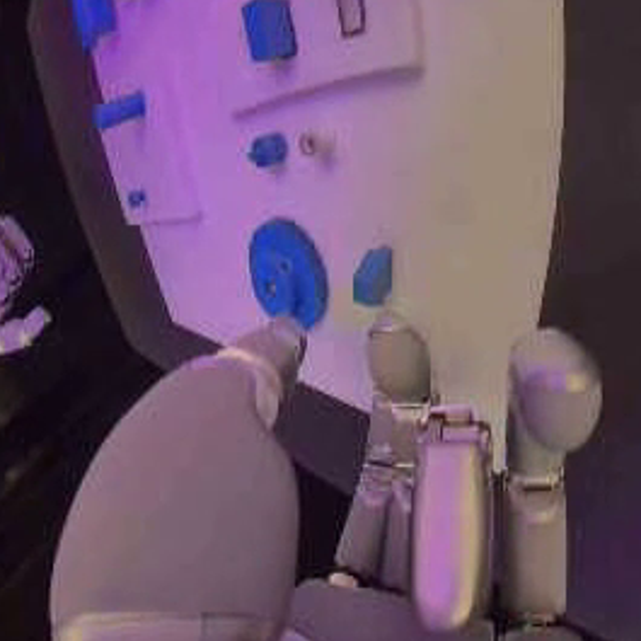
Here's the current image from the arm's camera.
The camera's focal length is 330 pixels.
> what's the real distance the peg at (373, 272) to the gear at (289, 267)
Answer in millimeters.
about 60 millimeters
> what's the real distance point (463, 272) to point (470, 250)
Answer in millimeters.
about 10 millimeters
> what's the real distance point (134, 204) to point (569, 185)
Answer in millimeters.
about 328 millimeters
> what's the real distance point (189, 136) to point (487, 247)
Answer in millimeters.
about 206 millimeters
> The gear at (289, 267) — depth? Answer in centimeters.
about 19.7 centimeters
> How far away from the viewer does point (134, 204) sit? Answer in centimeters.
about 28.3 centimeters
